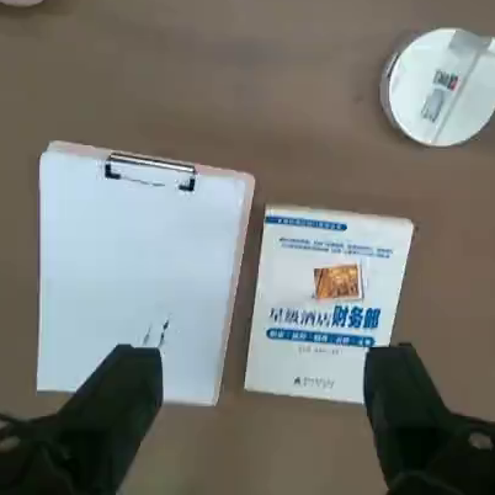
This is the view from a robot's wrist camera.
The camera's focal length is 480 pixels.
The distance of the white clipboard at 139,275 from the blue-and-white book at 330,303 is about 22.4 cm.
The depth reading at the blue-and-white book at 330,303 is 56.4 cm.
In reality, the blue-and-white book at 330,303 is 17.0 cm wide.
